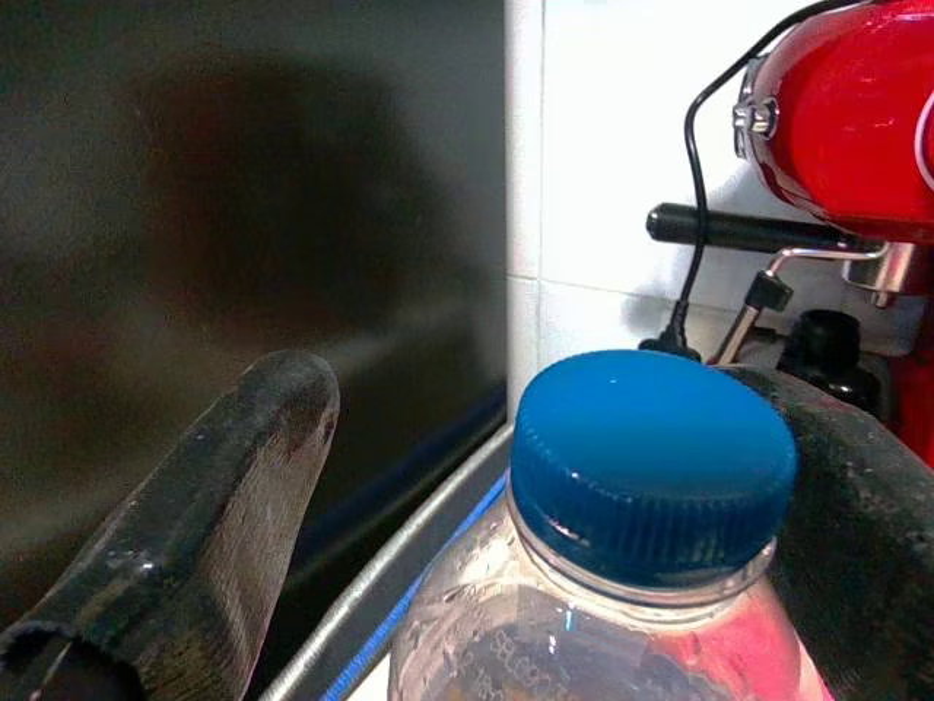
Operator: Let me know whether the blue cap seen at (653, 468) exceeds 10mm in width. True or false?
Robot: true
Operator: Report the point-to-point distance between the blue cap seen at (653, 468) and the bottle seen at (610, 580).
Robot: 14mm
